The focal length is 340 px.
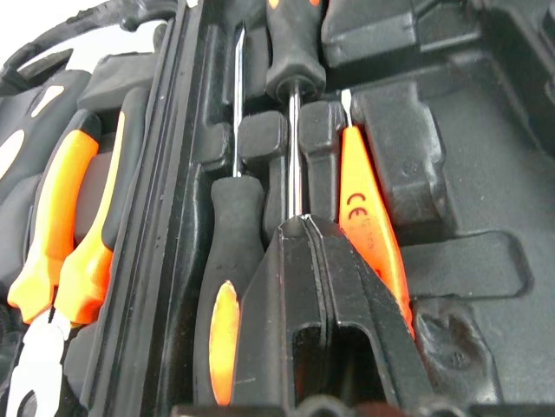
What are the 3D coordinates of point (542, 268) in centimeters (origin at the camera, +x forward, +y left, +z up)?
(8.7, -6.8, -1.5)

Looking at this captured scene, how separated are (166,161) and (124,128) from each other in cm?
3.1

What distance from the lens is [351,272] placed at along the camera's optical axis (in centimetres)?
6.8

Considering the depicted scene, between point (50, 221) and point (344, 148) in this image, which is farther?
point (50, 221)

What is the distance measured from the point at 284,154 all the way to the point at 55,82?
146mm

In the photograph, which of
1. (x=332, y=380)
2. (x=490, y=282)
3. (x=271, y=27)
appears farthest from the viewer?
(x=271, y=27)

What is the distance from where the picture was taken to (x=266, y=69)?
0.470 ft

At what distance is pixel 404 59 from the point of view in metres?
0.126

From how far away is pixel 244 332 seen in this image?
59 mm

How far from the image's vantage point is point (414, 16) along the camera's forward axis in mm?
123

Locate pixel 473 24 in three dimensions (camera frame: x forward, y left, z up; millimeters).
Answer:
(119, -69, 64)

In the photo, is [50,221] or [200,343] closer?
[200,343]

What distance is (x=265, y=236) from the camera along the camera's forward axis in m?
0.108

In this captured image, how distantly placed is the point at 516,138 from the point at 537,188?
1.8 centimetres

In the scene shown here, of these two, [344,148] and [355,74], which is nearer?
[344,148]

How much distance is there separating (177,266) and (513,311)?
9.3cm

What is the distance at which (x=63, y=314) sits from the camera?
0.365 feet

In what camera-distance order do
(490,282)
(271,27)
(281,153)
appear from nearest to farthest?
1. (490,282)
2. (281,153)
3. (271,27)

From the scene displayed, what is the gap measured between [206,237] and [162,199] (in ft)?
0.064

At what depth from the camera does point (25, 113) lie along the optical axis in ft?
0.597

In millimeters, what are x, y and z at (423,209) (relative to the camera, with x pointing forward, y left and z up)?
(92, -39, 0)

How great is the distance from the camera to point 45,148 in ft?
0.515

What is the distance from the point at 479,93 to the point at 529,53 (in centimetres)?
1.7
